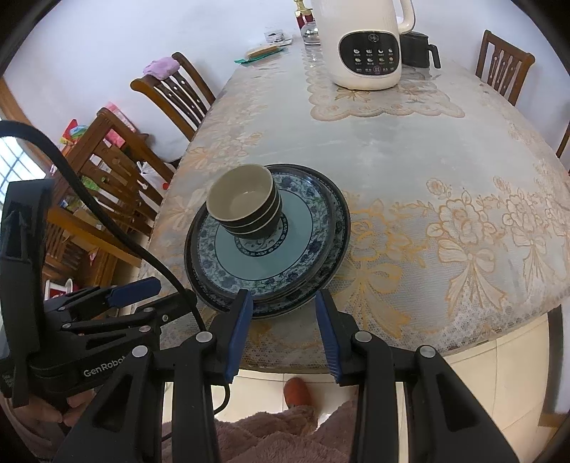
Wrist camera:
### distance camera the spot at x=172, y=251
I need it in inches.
10.1in.

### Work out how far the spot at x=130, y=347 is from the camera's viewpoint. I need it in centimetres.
7.8cm.

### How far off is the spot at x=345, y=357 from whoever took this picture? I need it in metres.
0.069m.

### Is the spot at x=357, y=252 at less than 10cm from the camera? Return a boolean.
False

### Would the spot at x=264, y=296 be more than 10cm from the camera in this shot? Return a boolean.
True

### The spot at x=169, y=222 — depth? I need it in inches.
11.3in.

